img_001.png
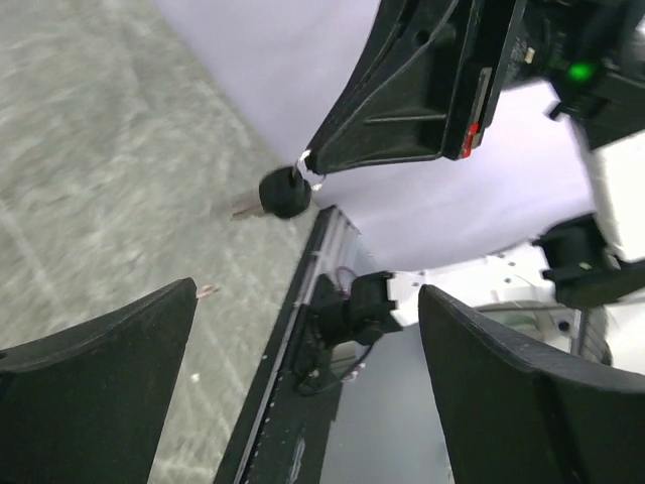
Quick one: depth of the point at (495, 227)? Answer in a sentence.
The z-distance from the camera to the point at (495, 227) is 79.5 cm.

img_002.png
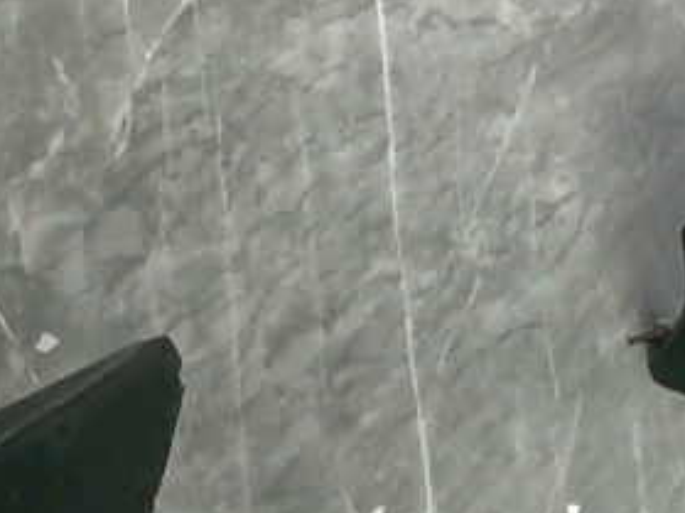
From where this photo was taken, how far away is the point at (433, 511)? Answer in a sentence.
The point at (433, 511) sits 39.8 cm from the camera.

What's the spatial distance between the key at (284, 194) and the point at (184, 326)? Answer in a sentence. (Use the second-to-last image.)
The key at (284, 194) and the point at (184, 326) are 8.4 cm apart.

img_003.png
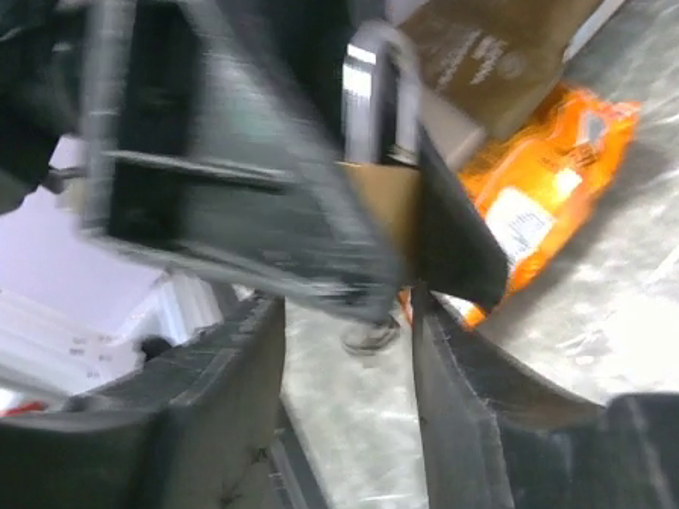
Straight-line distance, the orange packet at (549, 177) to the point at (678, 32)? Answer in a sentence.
distance from the orange packet at (549, 177) to the point at (678, 32) is roughly 20.2 cm

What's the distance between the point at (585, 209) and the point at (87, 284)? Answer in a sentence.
The direct distance between the point at (585, 209) and the point at (87, 284) works out to 71.3 cm.

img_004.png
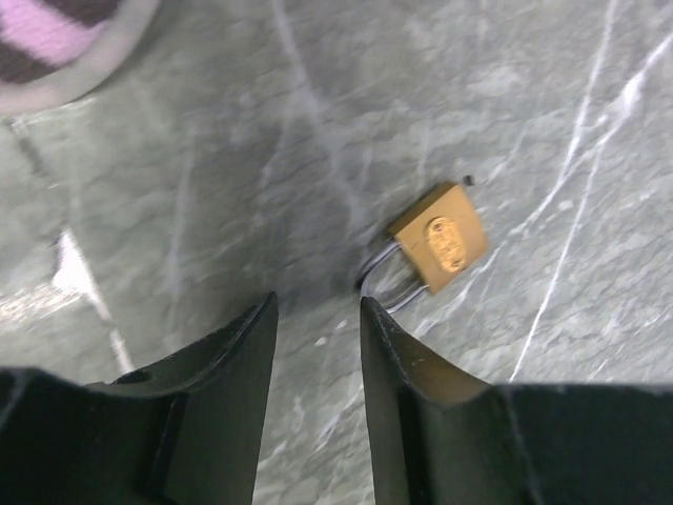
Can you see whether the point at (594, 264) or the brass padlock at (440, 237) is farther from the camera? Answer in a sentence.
Checking the point at (594, 264) against the brass padlock at (440, 237), the farther from the camera turns out to be the point at (594, 264).

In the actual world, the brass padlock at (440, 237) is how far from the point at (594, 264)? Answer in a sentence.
Between the brass padlock at (440, 237) and the point at (594, 264), the distance is 12.0 cm.

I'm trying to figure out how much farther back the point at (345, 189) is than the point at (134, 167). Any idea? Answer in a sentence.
With the point at (134, 167) set to zero depth, the point at (345, 189) sits at 2.9 cm.

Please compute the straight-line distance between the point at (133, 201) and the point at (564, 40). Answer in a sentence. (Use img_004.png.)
The actual distance between the point at (133, 201) and the point at (564, 40) is close to 16.9 cm.

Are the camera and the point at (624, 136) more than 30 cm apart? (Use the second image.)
yep

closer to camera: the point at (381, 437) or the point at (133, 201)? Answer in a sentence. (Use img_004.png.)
Of the point at (133, 201) and the point at (381, 437), the one nearer the lens is the point at (381, 437).

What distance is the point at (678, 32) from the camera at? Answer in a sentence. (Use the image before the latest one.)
The photo places the point at (678, 32) at a depth of 52.7 cm.

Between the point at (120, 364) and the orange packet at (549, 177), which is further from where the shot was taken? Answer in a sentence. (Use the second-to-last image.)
Of the orange packet at (549, 177) and the point at (120, 364), the one sitting further away is the point at (120, 364).

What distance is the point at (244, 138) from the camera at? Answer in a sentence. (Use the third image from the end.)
The estimated depth of the point at (244, 138) from the camera is 36.8 cm.

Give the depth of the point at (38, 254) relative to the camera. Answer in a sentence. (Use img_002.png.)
From where the picture was taken, the point at (38, 254) is about 32.9 cm away.

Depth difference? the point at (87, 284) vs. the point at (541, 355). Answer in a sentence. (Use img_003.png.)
The distance from the camera to the point at (87, 284) minus the distance to the point at (541, 355) comes out to 41.5 cm.

